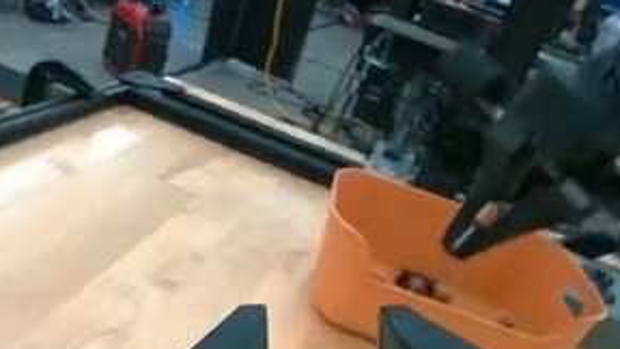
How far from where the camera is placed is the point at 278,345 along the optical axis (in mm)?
468

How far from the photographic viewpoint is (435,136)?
750mm

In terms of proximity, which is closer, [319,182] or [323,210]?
[323,210]

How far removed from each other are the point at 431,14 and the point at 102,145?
895mm

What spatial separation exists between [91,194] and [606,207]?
1.288 ft

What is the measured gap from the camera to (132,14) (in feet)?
11.368

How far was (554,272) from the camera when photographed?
0.598m

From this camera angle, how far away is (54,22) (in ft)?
14.388

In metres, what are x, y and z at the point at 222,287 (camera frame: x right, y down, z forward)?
(-0.066, 0.085, 0.514)

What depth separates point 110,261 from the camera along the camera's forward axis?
49.2 cm

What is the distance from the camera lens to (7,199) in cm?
52.3

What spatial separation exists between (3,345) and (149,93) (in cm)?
50.4

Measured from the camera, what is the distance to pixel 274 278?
1.811 ft

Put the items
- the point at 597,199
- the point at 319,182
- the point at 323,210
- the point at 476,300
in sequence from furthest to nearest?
1. the point at 319,182
2. the point at 323,210
3. the point at 476,300
4. the point at 597,199

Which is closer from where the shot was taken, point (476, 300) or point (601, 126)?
point (601, 126)

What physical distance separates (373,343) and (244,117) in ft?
1.414

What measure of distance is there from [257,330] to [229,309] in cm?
40.5

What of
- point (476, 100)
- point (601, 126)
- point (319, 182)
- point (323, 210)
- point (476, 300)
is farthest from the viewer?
point (319, 182)

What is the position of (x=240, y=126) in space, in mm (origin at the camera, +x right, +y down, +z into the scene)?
(-86, -57, 840)

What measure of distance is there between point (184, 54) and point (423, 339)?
180.78 inches

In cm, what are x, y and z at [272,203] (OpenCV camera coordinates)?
(-3.9, 3.0, 69.7)

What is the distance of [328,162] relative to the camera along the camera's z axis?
32.61 inches
